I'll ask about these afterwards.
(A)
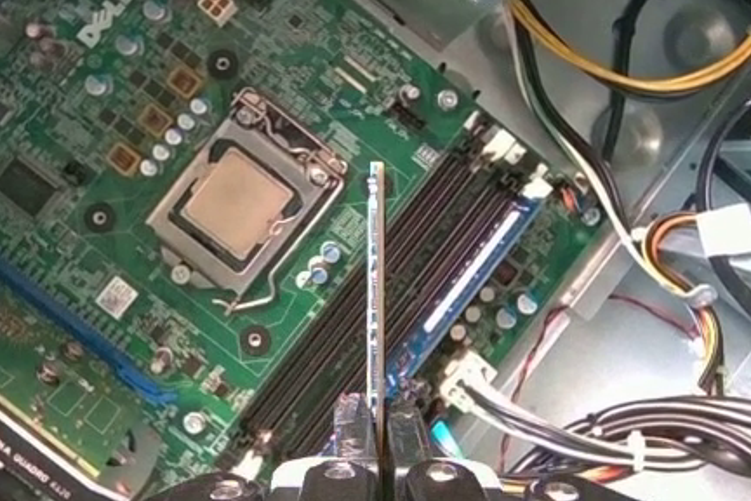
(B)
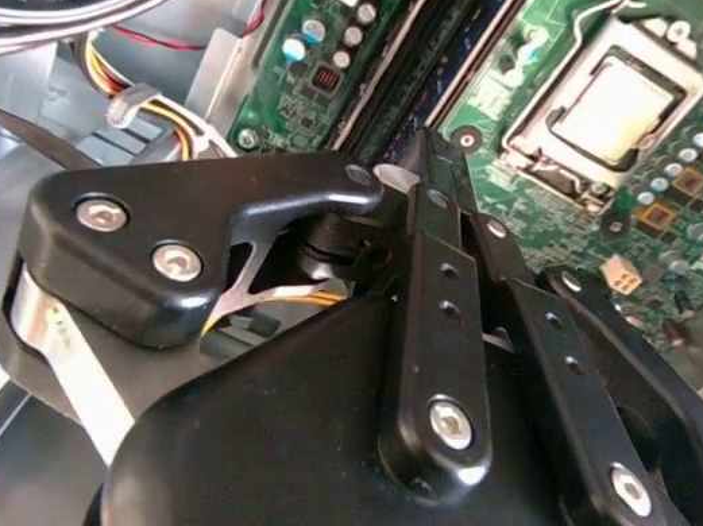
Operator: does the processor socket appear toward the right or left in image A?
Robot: left
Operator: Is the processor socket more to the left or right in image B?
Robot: right
